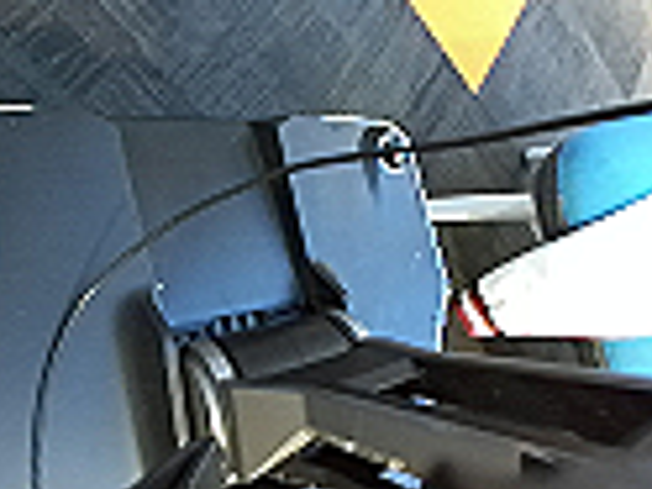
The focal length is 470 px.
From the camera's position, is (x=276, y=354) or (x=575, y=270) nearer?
(x=276, y=354)

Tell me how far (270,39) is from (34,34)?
1.316 feet

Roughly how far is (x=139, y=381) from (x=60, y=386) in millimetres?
65

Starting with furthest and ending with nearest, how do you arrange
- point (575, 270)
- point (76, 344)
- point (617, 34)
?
1. point (617, 34)
2. point (575, 270)
3. point (76, 344)

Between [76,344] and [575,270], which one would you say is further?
[575,270]

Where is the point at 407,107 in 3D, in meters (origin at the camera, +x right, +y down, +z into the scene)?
(0.179, -0.303, 1.078)

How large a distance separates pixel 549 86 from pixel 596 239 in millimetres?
950

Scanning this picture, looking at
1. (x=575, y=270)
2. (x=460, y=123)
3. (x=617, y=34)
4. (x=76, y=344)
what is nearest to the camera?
(x=76, y=344)

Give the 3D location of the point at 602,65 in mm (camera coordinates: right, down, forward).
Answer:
(913, -594, 1671)

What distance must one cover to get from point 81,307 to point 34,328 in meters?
0.041

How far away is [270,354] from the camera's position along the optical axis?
1.314 ft

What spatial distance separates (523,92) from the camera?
1.365 metres

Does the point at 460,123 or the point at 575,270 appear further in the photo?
the point at 460,123

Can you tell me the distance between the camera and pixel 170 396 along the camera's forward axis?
406 millimetres

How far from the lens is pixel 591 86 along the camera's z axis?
5.282ft

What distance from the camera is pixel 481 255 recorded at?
43.41 inches

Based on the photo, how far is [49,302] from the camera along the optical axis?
1.272 ft

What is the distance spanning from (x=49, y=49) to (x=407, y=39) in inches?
29.79

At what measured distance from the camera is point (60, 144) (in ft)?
1.420

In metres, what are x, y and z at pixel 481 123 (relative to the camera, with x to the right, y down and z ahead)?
(0.387, -0.304, 1.235)

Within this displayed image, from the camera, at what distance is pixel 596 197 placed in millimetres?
677

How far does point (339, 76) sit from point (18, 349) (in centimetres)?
79.5

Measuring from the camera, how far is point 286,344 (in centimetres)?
41.5
